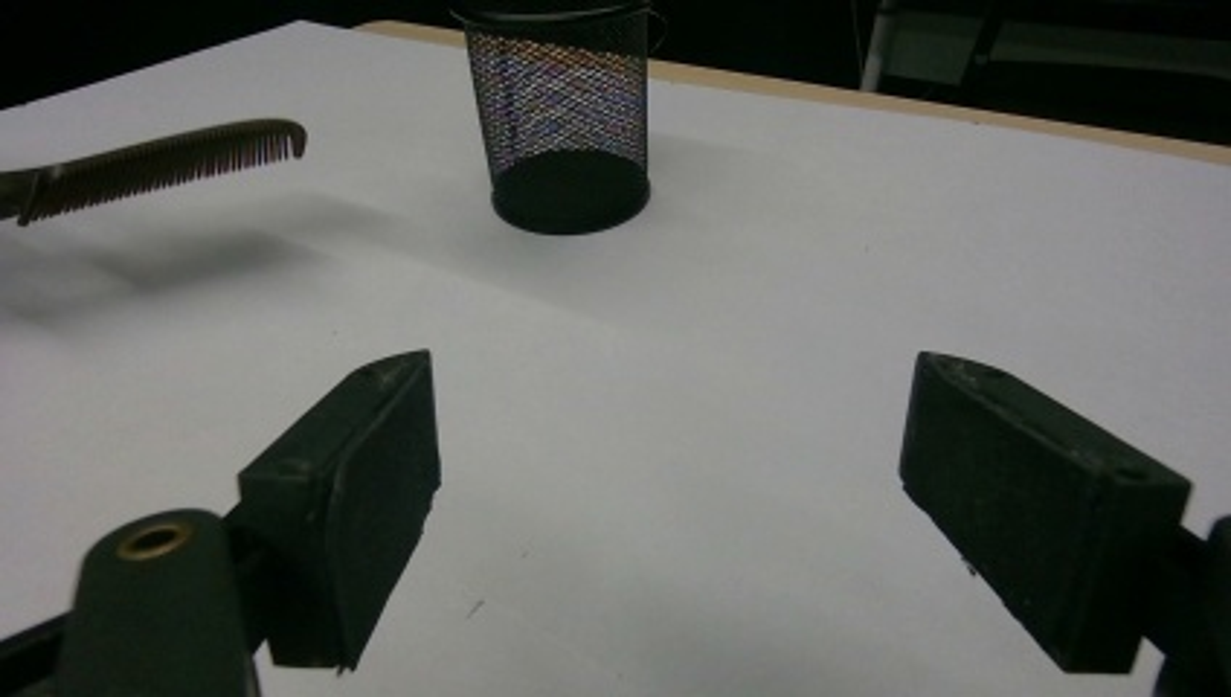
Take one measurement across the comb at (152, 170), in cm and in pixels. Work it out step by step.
Real size ~ 1.8 cm
Endpoints: (146, 143), (156, 188)
Size in the image = sqrt((156 - 146)**2 + (188 - 143)**2) = 46 px
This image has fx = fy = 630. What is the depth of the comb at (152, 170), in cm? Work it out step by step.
Depth = focal length * real size / size in the image = 630 * 1.8 / 46 = 24.7 cm
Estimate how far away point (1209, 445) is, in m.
0.200
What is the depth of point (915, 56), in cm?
152.5
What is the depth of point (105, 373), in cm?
24.1
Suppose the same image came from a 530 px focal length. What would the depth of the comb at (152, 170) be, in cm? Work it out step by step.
Depth = focal length * real size / size in the image = 530 * 1.8 / 46 = 20.7 cm
